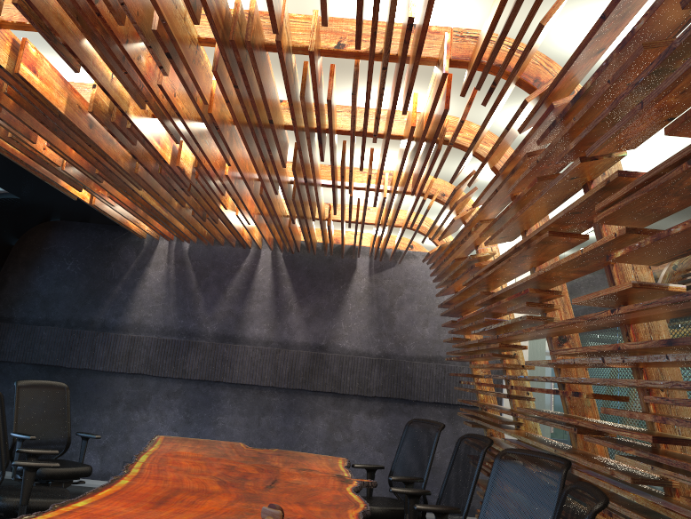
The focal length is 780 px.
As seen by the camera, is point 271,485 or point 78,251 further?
point 78,251

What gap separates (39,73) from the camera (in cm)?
428

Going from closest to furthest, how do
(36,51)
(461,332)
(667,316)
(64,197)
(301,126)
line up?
(667,316), (36,51), (301,126), (461,332), (64,197)

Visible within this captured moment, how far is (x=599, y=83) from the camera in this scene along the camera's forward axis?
292 centimetres

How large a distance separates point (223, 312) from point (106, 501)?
5741mm

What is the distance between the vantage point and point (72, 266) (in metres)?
10.00

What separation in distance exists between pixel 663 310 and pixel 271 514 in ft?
5.38

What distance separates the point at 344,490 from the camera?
213 inches

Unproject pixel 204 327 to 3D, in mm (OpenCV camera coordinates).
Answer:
(-1742, 819, 9909)

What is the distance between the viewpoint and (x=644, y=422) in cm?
597

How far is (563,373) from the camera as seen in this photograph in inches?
194

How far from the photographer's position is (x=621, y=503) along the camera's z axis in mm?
3782

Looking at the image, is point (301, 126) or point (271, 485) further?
point (271, 485)

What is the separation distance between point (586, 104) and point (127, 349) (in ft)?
25.9

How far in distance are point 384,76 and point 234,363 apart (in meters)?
6.72

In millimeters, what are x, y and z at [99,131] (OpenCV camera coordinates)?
(-1729, -897, 5410)

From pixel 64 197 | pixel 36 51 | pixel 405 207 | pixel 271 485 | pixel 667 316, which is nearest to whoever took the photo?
pixel 667 316

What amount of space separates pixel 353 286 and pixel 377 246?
3.59 feet

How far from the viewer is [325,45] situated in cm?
378

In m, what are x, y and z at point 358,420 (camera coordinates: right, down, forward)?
(0.15, 1.89, 9.77)

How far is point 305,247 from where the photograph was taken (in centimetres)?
1004

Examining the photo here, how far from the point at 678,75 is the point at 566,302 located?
2881 mm

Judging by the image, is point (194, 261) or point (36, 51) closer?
point (36, 51)
